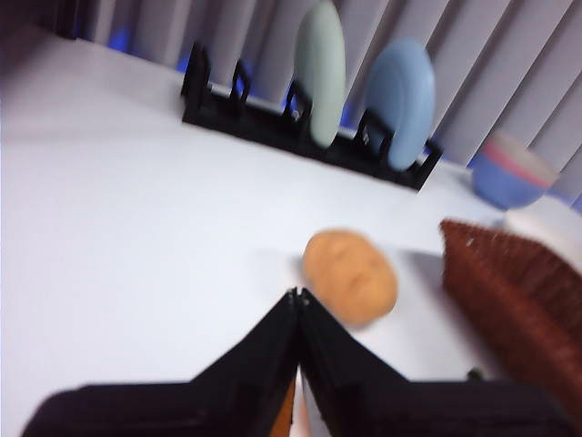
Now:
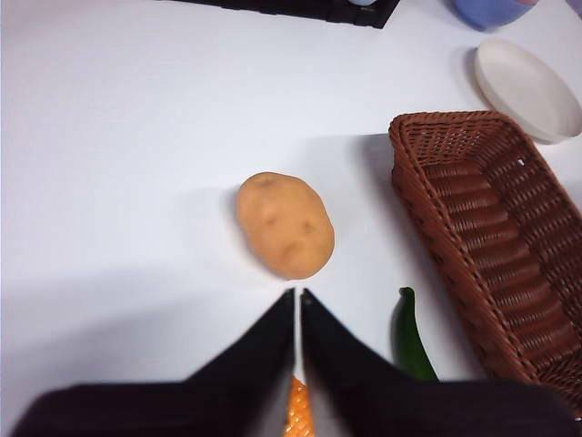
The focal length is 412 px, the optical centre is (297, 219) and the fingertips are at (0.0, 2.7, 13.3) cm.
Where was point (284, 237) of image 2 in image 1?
[352, 268]
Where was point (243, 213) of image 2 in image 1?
[312, 257]
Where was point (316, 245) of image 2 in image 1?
[382, 279]
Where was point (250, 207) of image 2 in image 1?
[320, 248]
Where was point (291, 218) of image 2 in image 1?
[359, 253]
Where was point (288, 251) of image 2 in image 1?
[356, 281]
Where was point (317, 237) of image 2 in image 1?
[383, 274]
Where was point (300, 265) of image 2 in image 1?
[367, 295]
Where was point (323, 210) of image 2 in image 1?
[386, 261]
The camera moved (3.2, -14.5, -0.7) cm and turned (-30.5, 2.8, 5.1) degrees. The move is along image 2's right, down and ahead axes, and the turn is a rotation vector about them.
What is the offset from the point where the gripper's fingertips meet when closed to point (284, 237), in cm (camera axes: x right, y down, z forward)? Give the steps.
In image 1: (352, 268)
Lens distortion: small
With the camera's turn undone = (352, 268) rotated by (30.5, -2.8, -5.1) degrees = (329, 34)
Shift in y = 34 - 237 = -203 px
Pixels from centre = 34 - 219 = -185 px
Depth = (focal length * move down - pixels from centre * move ahead) / shift = (412 * (-14.5) - (-185) * (-0.7)) / (-203) = (-5974 - 129.5) / (-203) = -6103.5 / (-203) = 30.1 cm
Right of the camera = (x - centre x) * depth / focal length = (284 - 297) * 30.1 / 412 = -0.9 cm
Down from the camera = (y - centre y) * depth / focal length = (237 - 219) * 30.1 / 412 = 1.3 cm
From the fingertips = (right, down, depth) - fingertips = (-0.9, 1.3, 30.1) - (0.0, 2.7, 13.3) = (-0.9, -1.4, 16.8) cm
Between the fingers? no
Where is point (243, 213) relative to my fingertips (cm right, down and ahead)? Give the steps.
In image 1: (312, 257)
Lens distortion: small
With the camera's turn undone = (312, 257) rotated by (30.5, -2.8, -5.1) degrees = (285, 24)
Shift in y = 24 - 213 = -189 px
Pixels from centre = 24 - 219 = -195 px
Depth = (focal length * move down - pixels from centre * move ahead) / shift = (412 * (-14.5) - (-195) * (-0.7)) / (-189) = (-5974 - 136.5) / (-189) = -6110.5 / (-189) = 32.3 cm
Right of the camera = (x - centre x) * depth / focal length = (243 - 297) * 32.3 / 412 = -4.2 cm
Down from the camera = (y - centre y) * depth / focal length = (213 - 219) * 32.3 / 412 = -0.5 cm
From the fingertips = (right, down, depth) - fingertips = (-4.2, -0.5, 32.3) - (0.0, 2.7, 13.3) = (-4.2, -3.2, 19.0) cm
Between the fingers? no
